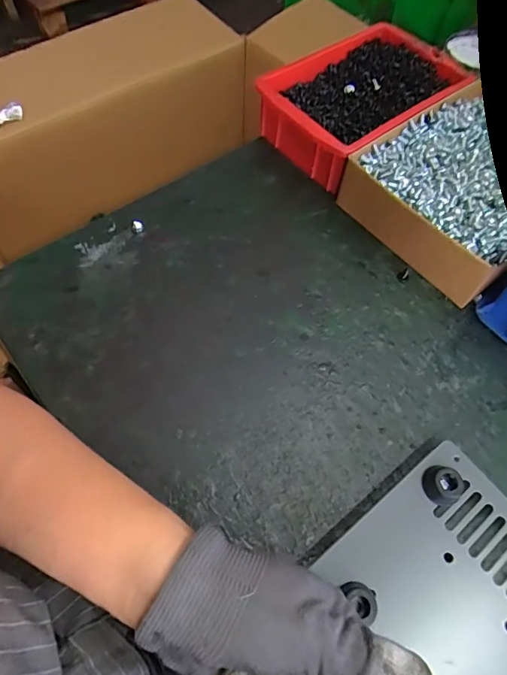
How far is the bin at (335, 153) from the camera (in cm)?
47.9
